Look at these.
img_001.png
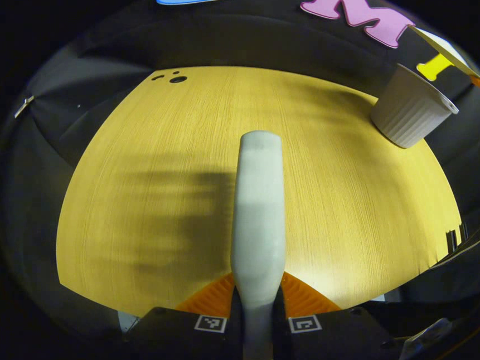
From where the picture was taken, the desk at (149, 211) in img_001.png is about 9.9 in away.
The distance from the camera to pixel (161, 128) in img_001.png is 13.9 in.
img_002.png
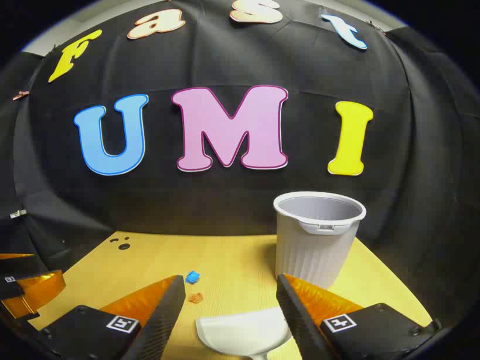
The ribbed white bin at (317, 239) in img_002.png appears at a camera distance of 12.6 in.
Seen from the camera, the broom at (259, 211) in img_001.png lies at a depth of 4.3 in.
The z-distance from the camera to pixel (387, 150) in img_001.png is 14.5 in.
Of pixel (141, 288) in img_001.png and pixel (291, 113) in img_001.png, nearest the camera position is pixel (141, 288) in img_001.png.
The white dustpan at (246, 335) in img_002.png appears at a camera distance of 9.9 in.
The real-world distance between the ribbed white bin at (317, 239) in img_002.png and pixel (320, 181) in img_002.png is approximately 13.5 in.
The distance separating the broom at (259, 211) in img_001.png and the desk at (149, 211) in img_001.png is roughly 8.4 in.
